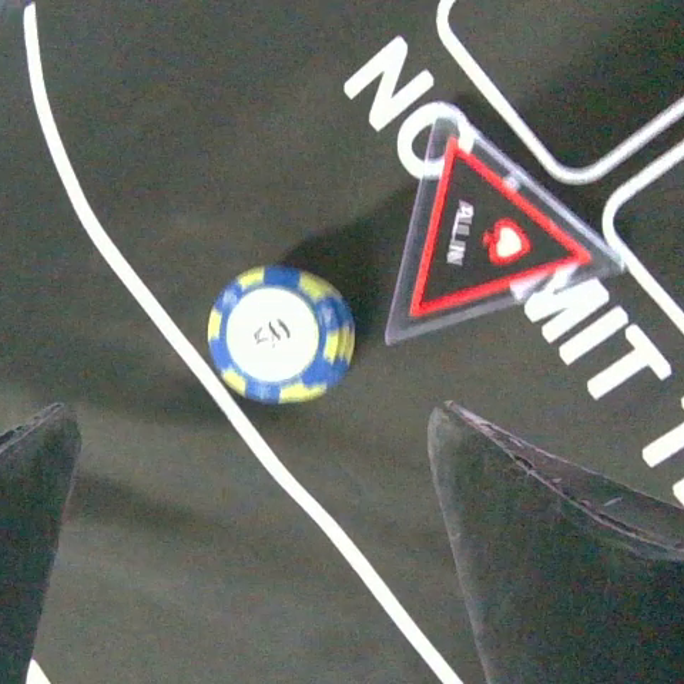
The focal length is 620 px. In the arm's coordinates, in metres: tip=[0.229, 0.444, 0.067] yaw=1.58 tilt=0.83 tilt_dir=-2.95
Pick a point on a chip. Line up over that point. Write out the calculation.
Chip: pixel (280, 334)
Spot straight below the gripper: (277, 393)
Offset right in the image ≈ 0.001 m
Offset up in the image ≈ 0.018 m
Image right, in the arm's axes = (cos(yaw), sin(yaw)) = (cos(1.58), sin(1.58)) = (-0.009, 1.000)
Image up, in the arm's axes = (-sin(yaw), cos(yaw)) = (-1.000, -0.009)
Move = offset right × image right + offset up × image up = 0.001 × (-0.009, 1.000) + 0.018 × (-1.000, -0.009) = (-0.018, 0.001) m
New position = tip + move = (0.229, 0.444) + (-0.018, 0.001) = (0.211, 0.445) m
Length of the move = √((-0.018)² + 0.001²) = 0.018 m
Lined up already (within 0.02 m)? 0.018 < 0.02, so yes
